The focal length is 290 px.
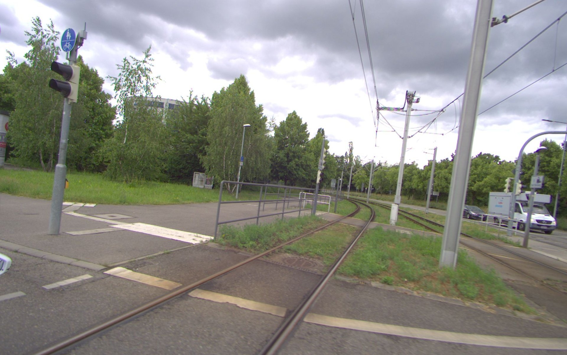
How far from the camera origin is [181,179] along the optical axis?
29966 millimetres

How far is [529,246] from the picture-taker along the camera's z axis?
13.4m

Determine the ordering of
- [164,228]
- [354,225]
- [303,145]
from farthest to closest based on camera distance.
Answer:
[303,145] > [354,225] > [164,228]

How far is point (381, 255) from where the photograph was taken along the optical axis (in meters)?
7.08

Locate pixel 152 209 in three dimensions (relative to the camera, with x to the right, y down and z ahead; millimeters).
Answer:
(-4906, 861, 10844)

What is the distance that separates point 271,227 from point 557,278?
25.6 ft

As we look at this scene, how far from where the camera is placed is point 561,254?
12138 millimetres

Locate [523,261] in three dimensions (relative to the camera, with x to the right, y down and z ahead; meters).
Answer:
(7.90, 2.43, 9.64)

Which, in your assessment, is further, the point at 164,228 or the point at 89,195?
the point at 89,195

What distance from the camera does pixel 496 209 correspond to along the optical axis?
2628 cm

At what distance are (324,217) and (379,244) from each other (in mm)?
7040

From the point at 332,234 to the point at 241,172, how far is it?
12.1 metres

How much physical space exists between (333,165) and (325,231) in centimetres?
3724

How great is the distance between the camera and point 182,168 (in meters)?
29.5

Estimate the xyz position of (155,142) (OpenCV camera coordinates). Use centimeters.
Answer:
(-769, -247, 1736)

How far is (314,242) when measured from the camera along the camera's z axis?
27.6 ft

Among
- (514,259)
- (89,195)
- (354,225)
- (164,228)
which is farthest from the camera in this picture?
(354,225)

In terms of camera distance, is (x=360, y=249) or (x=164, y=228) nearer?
(x=164, y=228)

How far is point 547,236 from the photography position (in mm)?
21007

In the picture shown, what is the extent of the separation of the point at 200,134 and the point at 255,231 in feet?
75.6

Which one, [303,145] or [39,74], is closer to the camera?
[39,74]

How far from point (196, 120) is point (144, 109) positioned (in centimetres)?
1128

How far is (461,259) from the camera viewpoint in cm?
753
